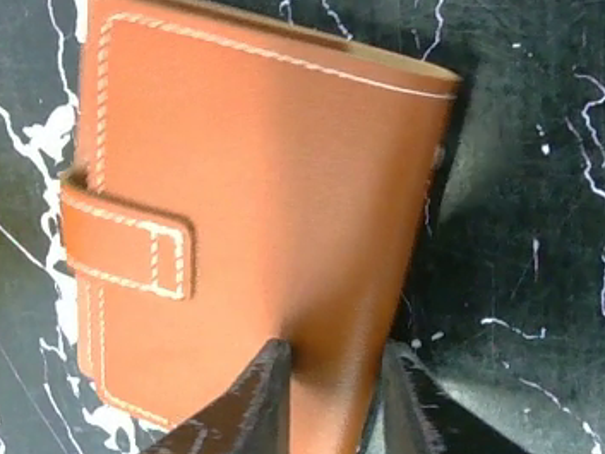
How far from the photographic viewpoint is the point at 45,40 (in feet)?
0.558

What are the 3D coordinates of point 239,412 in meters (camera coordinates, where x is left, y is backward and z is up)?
(0.009, -0.100, -0.028)

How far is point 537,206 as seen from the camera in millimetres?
126

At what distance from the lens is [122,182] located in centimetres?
14.8

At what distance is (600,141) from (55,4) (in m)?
0.126

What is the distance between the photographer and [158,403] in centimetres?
16.7

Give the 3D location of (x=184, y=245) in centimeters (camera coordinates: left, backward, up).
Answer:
(2.5, -14.5, -0.4)

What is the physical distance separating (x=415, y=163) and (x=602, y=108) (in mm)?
34

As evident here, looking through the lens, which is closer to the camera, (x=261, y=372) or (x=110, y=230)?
(x=261, y=372)

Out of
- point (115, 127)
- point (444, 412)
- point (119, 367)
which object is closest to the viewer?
point (444, 412)

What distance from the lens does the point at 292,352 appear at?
144 mm

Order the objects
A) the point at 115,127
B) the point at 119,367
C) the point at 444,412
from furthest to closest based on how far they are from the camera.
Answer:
the point at 119,367 → the point at 115,127 → the point at 444,412

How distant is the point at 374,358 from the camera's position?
0.140m

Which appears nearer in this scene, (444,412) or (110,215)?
(444,412)

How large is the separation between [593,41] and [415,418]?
70 mm

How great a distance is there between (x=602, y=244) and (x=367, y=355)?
5.2cm

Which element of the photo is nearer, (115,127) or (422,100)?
(422,100)

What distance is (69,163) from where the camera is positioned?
0.179 meters

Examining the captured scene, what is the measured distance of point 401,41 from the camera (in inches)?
5.08

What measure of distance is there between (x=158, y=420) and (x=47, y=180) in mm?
70

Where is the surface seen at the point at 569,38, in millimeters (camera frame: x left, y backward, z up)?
(-46, -115, 32)

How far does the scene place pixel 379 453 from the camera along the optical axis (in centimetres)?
16.1

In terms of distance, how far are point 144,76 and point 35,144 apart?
6.0cm
